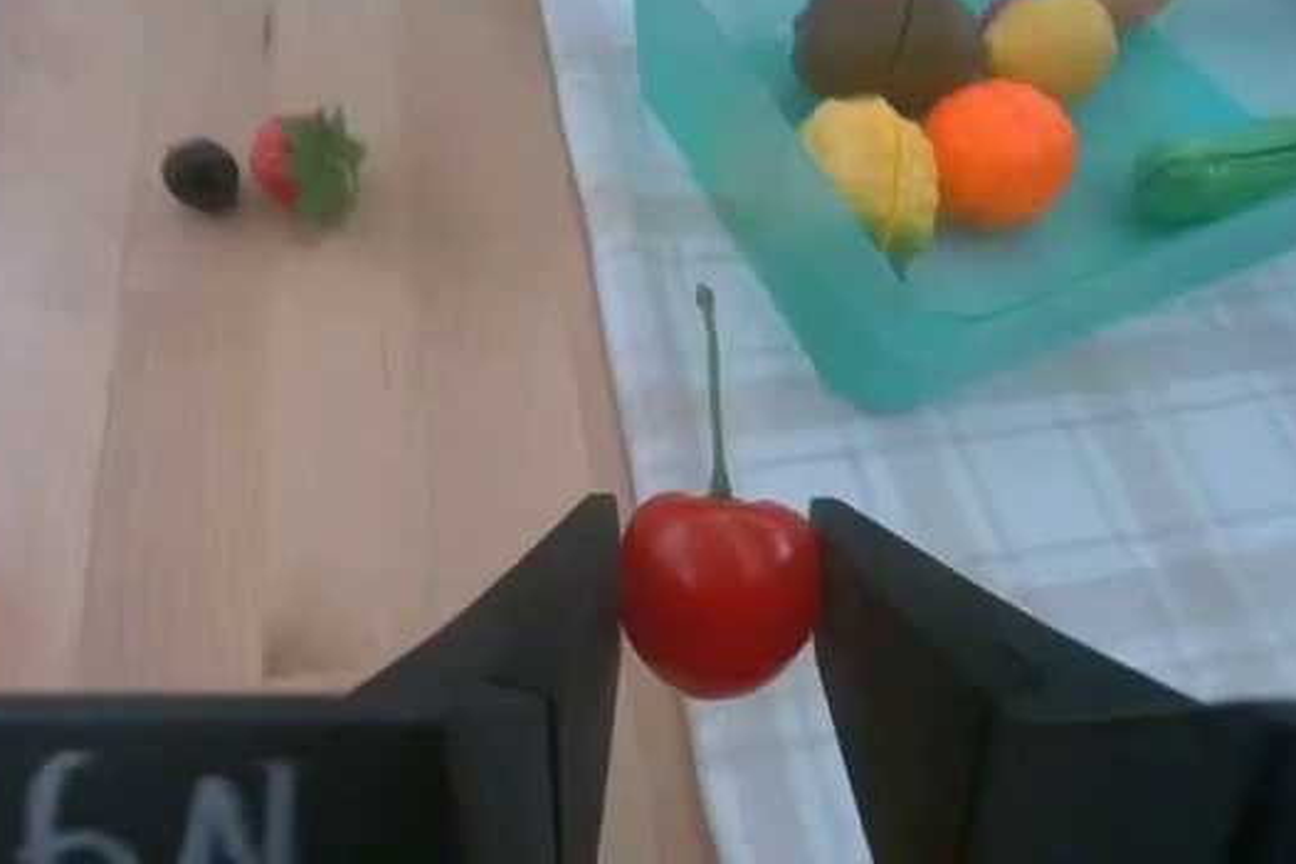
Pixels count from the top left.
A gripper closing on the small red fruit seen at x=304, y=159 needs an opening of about 3.4 centimetres.
